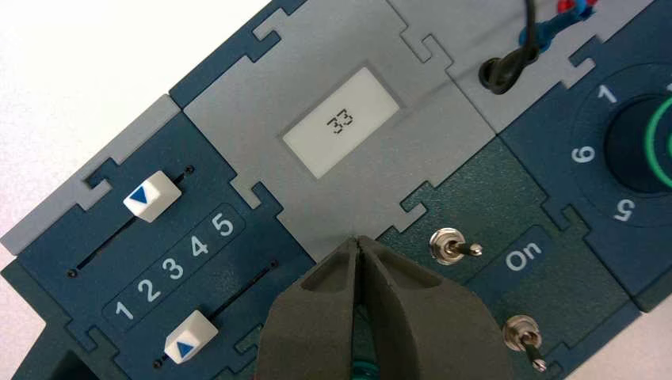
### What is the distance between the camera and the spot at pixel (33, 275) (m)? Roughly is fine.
0.15

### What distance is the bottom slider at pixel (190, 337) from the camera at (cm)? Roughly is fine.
14

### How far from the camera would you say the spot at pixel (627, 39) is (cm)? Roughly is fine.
15

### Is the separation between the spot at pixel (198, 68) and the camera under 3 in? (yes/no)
no

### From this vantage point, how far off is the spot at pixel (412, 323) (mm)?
73

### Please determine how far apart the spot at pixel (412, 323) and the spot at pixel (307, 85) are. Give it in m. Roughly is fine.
0.11

